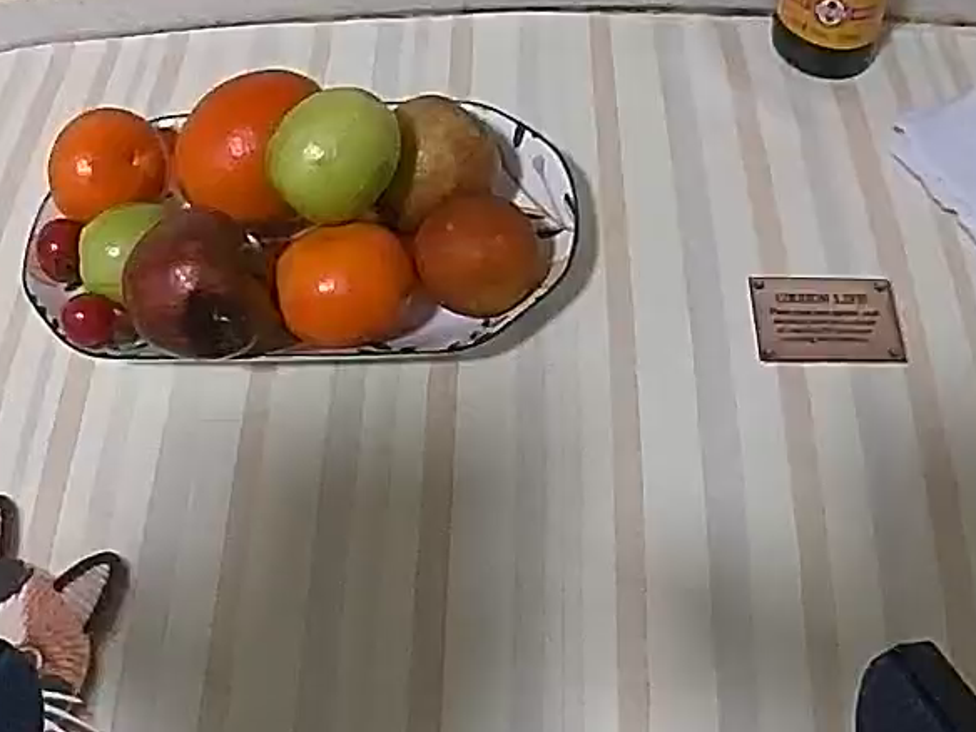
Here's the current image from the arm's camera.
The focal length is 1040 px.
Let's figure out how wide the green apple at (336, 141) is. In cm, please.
5.9
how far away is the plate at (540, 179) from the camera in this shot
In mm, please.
505
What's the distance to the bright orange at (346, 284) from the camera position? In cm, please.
43.6
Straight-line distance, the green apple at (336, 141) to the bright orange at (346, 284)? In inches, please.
2.4
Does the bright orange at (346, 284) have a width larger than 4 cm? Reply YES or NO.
YES
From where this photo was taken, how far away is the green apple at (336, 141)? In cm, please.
42.7
